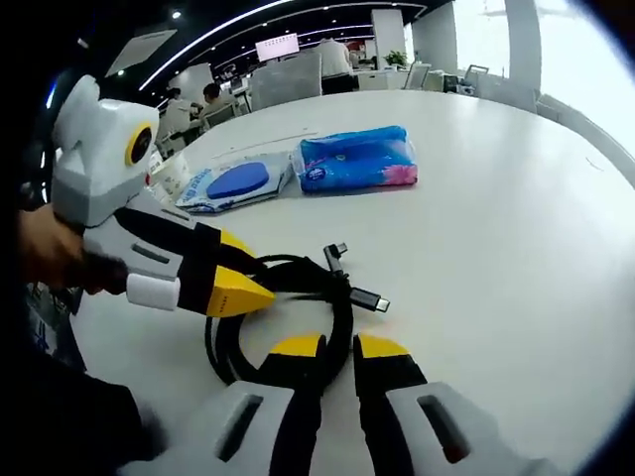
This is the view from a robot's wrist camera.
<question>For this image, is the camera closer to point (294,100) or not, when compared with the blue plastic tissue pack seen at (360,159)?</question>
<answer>no</answer>
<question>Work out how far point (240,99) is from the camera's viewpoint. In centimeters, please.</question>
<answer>roughly 269.5 centimeters</answer>
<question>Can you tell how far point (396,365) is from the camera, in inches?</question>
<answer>roughly 3.0 inches</answer>
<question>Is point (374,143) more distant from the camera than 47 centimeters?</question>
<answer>no</answer>
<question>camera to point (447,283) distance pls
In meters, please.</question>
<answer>roughly 0.142 meters</answer>
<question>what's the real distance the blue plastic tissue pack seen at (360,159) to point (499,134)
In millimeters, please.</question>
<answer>roughly 405 millimeters</answer>
